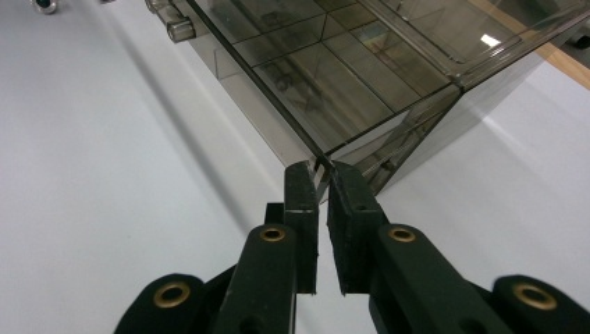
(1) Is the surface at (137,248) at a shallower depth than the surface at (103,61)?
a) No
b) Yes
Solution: b
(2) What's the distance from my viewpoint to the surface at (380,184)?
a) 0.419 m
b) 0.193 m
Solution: b
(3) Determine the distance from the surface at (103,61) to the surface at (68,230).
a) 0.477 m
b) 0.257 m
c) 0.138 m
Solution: c
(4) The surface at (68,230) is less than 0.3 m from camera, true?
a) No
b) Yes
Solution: b
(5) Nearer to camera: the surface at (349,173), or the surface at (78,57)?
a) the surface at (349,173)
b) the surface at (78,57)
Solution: a
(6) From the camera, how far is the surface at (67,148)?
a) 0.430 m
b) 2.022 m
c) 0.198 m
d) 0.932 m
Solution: c
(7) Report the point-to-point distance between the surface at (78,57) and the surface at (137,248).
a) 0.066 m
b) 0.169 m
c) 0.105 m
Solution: b
